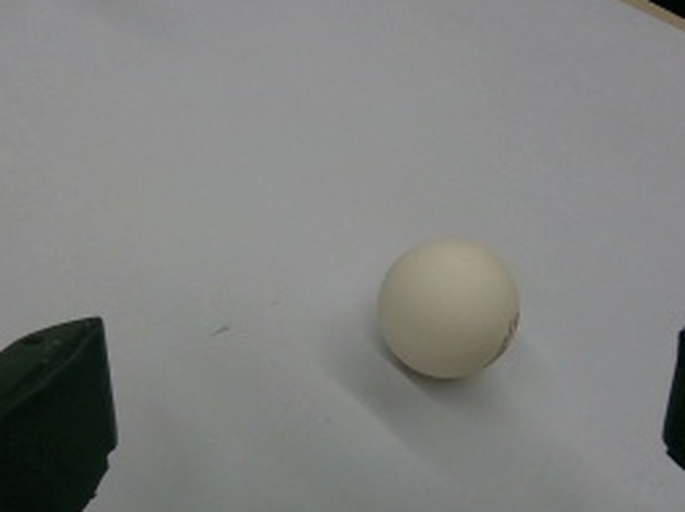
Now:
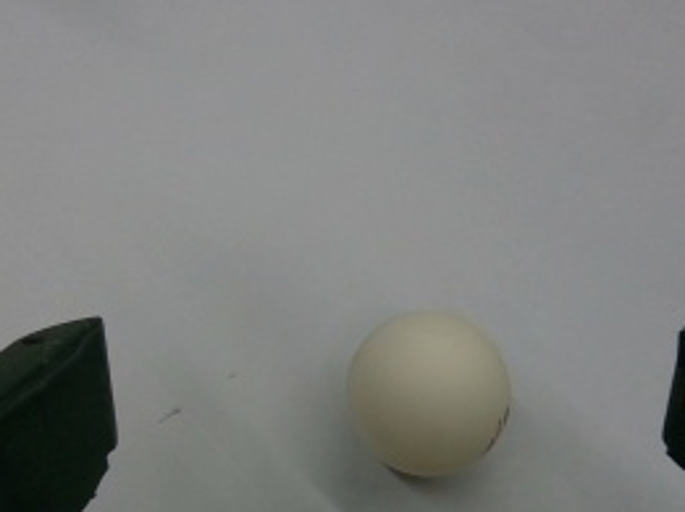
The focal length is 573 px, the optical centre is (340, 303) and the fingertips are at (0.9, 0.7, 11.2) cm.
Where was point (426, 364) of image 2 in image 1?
[447, 280]
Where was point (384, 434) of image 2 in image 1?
[409, 341]
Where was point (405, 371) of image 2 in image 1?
[429, 286]
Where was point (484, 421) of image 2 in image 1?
[497, 325]
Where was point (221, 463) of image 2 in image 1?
[265, 370]
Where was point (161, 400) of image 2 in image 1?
[213, 318]
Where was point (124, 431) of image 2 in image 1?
[180, 343]
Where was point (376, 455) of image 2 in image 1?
[401, 360]
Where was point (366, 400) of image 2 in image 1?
[393, 311]
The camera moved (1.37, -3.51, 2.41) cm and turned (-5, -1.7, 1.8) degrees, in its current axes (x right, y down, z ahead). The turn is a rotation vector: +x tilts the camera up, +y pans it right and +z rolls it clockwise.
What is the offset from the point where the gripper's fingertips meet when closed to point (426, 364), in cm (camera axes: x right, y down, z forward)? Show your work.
In image 1: (447, 280)
Lens distortion: small
Corrected for the turn = (447, 280) rotated by (5, 1.7, -1.8) degrees = (464, 226)
Disparity in y = 226 - 364 = -138 px
Pixels from centre = 226 - 303 = -77 px
Depth = (focal length * move down - pixels from centre * move ahead) / disparity = (573 * (-3.51) - (-77) * 2.41) / (-138) = (-2011.23 - (-185.57)) / (-138) = -1825.66 / (-138) = 13.2 cm
Right of the camera = (x - centre x) * depth / focal length = (426 - 340) * 13.2 / 573 = 2.0 cm
Down from the camera = (y - centre y) * depth / focal length = (364 - 303) * 13.2 / 573 = 1.4 cm
Offset = (right, down, depth) - fingertips = (2.0, 1.4, 13.2) - (0.9, 0.7, 11.2) = (1.1, 0.7, 2.0) cm
Between the fingers? no
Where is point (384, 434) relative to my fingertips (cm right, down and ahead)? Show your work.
In image 1: (409, 341)
Lens distortion: small
Corrected for the turn = (409, 341) rotated by (5, 1.7, -1.8) degrees = (427, 289)
Disparity in y = 289 - 434 = -145 px
Pixels from centre = 289 - 303 = -14 px
Depth = (focal length * move down - pixels from centre * move ahead) / disparity = (573 * (-3.51) - (-14) * 2.41) / (-145) = (-2011.23 - (-33.74)) / (-145) = -1977.49 / (-145) = 13.6 cm
Right of the camera = (x - centre x) * depth / focal length = (384 - 340) * 13.6 / 573 = 1.0 cm
Down from the camera = (y - centre y) * depth / focal length = (434 - 303) * 13.6 / 573 = 3.1 cm
Offset = (right, down, depth) - fingertips = (1.0, 3.1, 13.6) - (0.9, 0.7, 11.2) = (0.1, 2.4, 2.4) cm
Between the fingers? no
